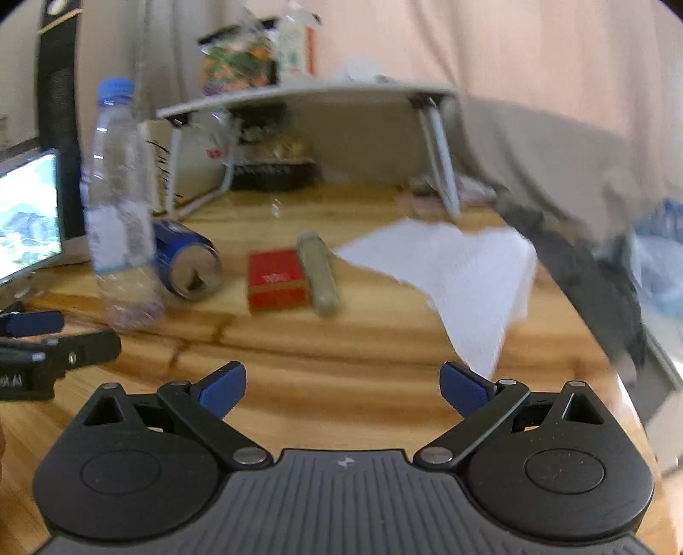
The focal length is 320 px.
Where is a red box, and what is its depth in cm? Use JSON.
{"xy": [276, 280], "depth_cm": 26.7}
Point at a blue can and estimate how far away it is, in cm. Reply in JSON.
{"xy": [188, 261], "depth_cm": 25.6}
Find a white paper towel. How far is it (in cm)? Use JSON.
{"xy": [477, 280], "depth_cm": 19.4}
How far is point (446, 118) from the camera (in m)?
0.544
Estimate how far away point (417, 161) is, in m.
0.628
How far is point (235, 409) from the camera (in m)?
0.178
